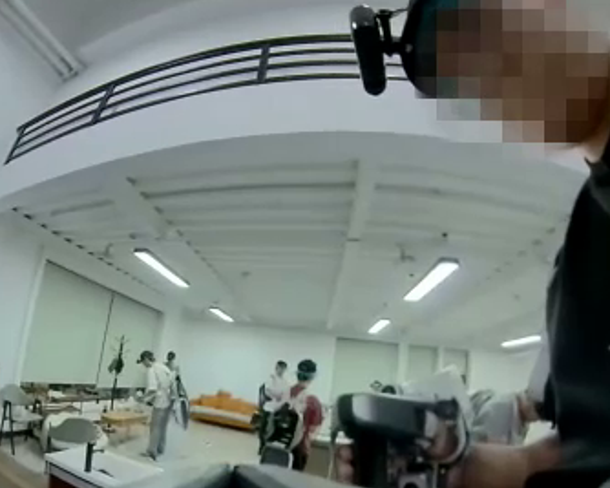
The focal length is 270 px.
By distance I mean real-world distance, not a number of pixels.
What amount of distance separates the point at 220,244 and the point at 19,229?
2571mm

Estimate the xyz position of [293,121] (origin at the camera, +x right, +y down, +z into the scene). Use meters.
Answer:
(-0.044, -0.655, 1.520)

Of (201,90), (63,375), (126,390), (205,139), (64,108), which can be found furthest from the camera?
(126,390)

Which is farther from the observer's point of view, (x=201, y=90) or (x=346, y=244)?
(x=346, y=244)

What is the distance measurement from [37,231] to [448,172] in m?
4.359

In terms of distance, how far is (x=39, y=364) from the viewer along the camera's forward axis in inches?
93.53

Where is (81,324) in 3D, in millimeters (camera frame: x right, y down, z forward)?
(-3509, 1094, 3299)

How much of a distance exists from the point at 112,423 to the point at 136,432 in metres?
0.930

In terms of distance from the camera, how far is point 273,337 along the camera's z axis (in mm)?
4978

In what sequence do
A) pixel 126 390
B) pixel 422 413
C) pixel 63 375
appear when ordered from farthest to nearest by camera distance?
pixel 126 390
pixel 63 375
pixel 422 413

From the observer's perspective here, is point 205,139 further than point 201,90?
No

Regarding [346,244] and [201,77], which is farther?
[346,244]

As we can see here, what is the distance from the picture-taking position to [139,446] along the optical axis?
9.149ft

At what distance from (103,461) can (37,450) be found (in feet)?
7.006

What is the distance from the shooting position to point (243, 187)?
2274 mm

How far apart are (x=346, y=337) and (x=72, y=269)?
16.282 feet

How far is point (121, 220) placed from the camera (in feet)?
8.639

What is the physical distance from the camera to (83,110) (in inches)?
86.61

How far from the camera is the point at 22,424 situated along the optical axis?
173.6 centimetres

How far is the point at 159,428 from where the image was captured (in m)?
2.765

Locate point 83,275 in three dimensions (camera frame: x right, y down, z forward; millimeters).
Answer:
(-3357, 284, 3373)

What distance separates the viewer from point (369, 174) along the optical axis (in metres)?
1.909

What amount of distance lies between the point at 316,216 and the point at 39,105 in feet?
12.549
